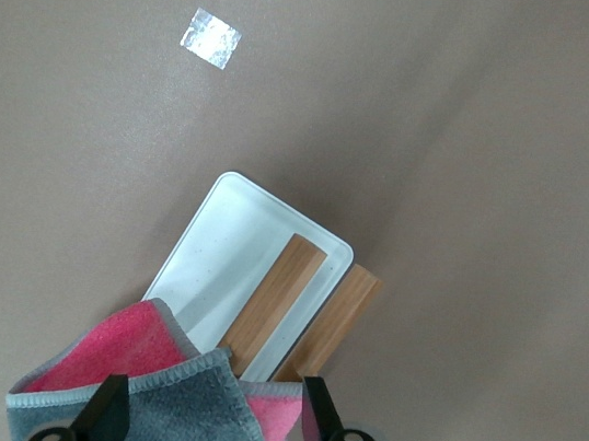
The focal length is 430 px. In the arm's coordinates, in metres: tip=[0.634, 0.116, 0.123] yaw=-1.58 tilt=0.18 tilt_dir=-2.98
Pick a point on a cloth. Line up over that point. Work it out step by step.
Cloth: pixel (178, 431)
Where the gripper would land: (215, 393)
Gap right in the picture ≈ -0.015 m
Gap up in the picture ≈ -0.016 m
Picture right, in the arm's axes = (cos(yaw), sin(yaw)) = (cos(-1.58), sin(-1.58)) = (-0.009, -1.000)
Picture up, in the arm's axes = (-sin(yaw), cos(yaw)) = (1.000, -0.009)
Move = gap right × picture right + gap up × picture up = -0.015 × (-0.009, -1.000) + (-0.016) × (1.000, -0.009) = (-0.016, 0.015) m
New position = tip + move = (0.634, 0.116) + (-0.016, 0.015) = (0.618, 0.131) m
Distance to move = √((-0.016)² + 0.015²) = 0.022 m
Lined up to begin with (within 0.02 m)? 0.022 ≥ 0.02, so no
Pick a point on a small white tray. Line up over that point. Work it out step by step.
Small white tray: pixel (233, 241)
Where the gripper would land: (215, 393)
Gap right in the picture ≈ 0.010 m
Gap up in the picture ≈ 0.024 m
Picture right, in the arm's axes = (cos(yaw), sin(yaw)) = (cos(-1.58), sin(-1.58)) = (-0.009, -1.000)
Picture up, in the arm's axes = (-sin(yaw), cos(yaw)) = (1.000, -0.009)
Move = gap right × picture right + gap up × picture up = 0.010 × (-0.009, -1.000) + 0.024 × (1.000, -0.009) = (0.024, -0.010) m
New position = tip + move = (0.634, 0.116) + (0.024, -0.010) = (0.658, 0.106) m
Distance to move = √(0.024² + (-0.010)²) = 0.026 m
Lined up to begin with (within 0.02 m)? 0.026 ≥ 0.02, so no
